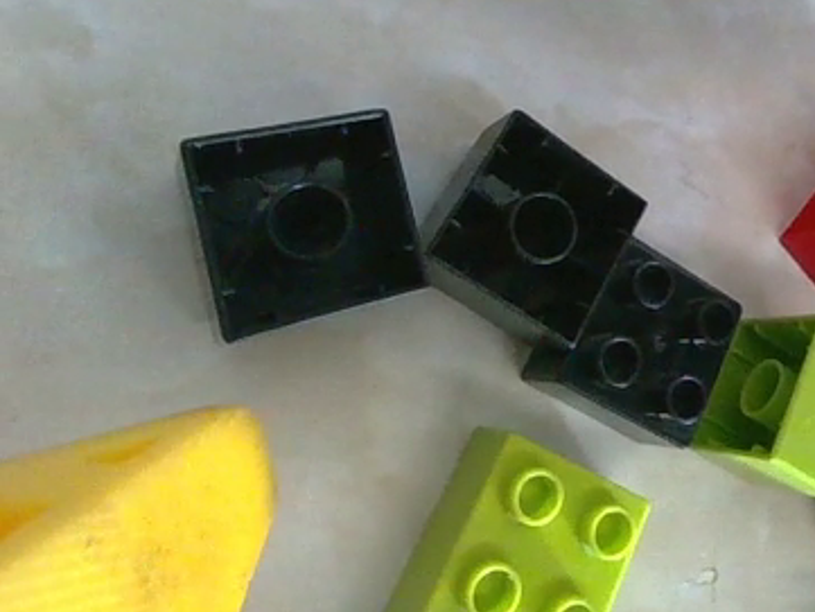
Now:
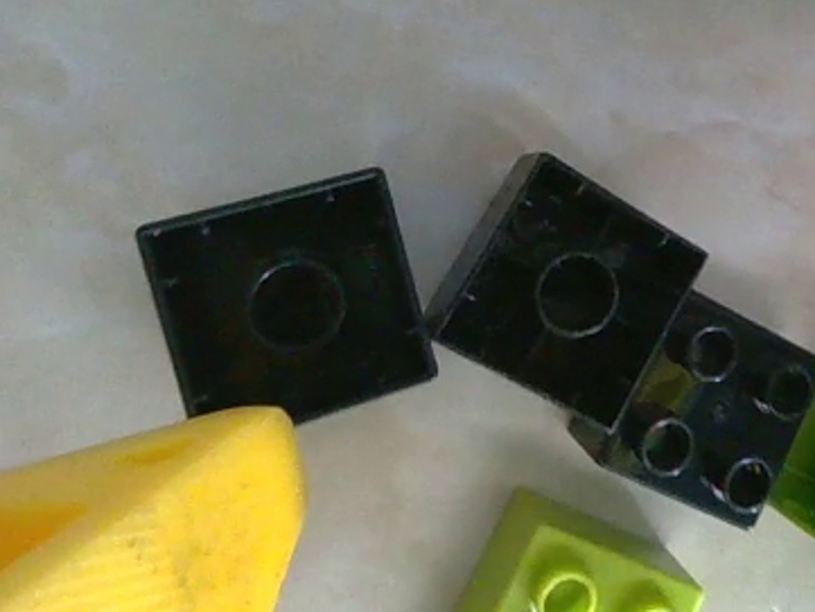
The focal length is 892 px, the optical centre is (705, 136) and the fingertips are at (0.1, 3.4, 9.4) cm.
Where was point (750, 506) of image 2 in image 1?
[689, 419]
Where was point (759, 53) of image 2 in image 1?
[672, 68]
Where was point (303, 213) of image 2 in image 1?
[319, 144]
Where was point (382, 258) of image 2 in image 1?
[383, 187]
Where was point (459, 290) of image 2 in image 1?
[447, 217]
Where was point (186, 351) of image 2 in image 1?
[217, 247]
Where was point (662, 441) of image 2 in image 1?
[615, 357]
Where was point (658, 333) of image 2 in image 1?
[608, 265]
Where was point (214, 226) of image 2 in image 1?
[246, 146]
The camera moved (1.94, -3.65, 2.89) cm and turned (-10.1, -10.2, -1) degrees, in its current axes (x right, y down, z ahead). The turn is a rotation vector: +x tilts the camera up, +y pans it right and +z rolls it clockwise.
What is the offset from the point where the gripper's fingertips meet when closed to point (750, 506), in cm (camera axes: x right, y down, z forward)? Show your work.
Same point in image 1: (689, 419)
Lens distortion: small
Corrected for the turn = (689, 419) rotated by (10.1, 10.2, 1) degrees = (843, 256)
Parallax in y = 256 − 506 = -250 px
Pixels from centre = 256 − 136 = 120 px
Depth = (focal length × move down − pixels from centre × move ahead) ÷ parallax = (892 × (-3.65) − 120 × 2.89) ÷ (-250) = (-3255.8 − 346.8) ÷ (-250) = -3602.6 ÷ (-250) = 14.4 cm
Right of the camera = (x − centre x) × depth ÷ focal length = (750 − 705) × 14.4 ÷ 892 = 0.7 cm
Down from the camera = (y − centre y) × depth ÷ focal length = (506 − 136) × 14.4 ÷ 892 = 6.0 cm
From the fingertips = (right, down, depth) − fingertips = (0.7, 6.0, 14.4) − (0.1, 3.4, 9.4) = (0.6, 2.6, 5.0) cm
Would the fingertips close on that exact spot? no
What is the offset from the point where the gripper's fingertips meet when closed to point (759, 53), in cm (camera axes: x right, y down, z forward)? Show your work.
Same point in image 1: (672, 68)
Lens distortion: small
Corrected for the turn = (672, 68) rotated by (10.1, 10.2, 1) degrees = (836, -95)
Parallax in y = -95 − 53 = -148 px
Pixels from centre = -95 − 136 = -231 px
Depth = (focal length × move down − pixels from centre × move ahead) ÷ parallax = (892 × (-3.65) − (-231) × 2.89) ÷ (-148) = (-3255.8 − (-667.59)) ÷ (-148) = -2588.21 ÷ (-148) = 17.5 cm
Right of the camera = (x − centre x) × depth ÷ focal length = (759 − 705) × 17.5 ÷ 892 = 1.1 cm
Down from the camera = (y − centre y) × depth ÷ focal length = (53 − 136) × 17.5 ÷ 892 = -1.6 cm
From the fingertips = (right, down, depth) − fingertips = (1.1, -1.6, 17.5) − (0.1, 3.4, 9.4) = (1.0, -5.0, 8.1) cm
Would the fingertips close on that exact spot? no
